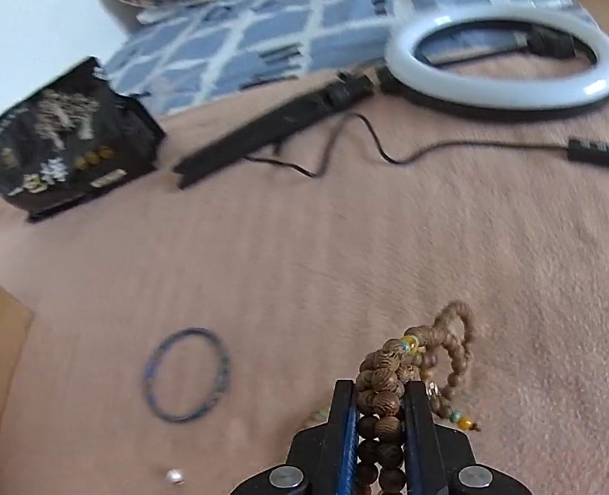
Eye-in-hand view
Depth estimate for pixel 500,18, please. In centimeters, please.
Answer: Pixel 500,18 sits about 44.6 cm away.
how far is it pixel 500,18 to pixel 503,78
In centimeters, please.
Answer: Looks like 15.2 cm.
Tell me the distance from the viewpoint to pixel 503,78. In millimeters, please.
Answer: I'd estimate 367 mm.
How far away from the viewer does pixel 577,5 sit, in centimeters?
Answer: About 46.3 cm from the camera.
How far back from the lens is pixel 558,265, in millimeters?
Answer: It's about 239 mm away.
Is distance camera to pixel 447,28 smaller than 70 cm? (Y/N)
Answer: Y
